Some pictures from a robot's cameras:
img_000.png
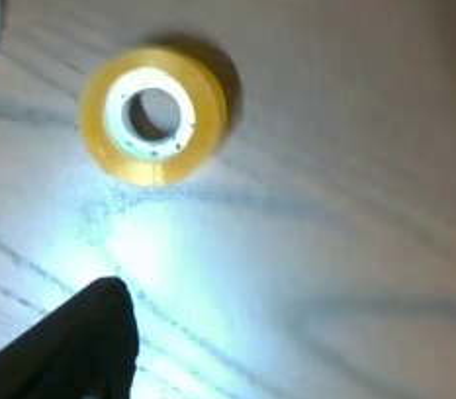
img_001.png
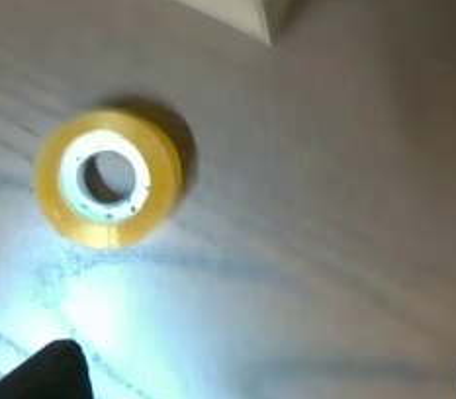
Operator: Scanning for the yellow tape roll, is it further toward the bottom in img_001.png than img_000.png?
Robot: yes
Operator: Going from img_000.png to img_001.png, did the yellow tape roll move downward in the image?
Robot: yes
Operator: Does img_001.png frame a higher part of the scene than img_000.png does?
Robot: yes
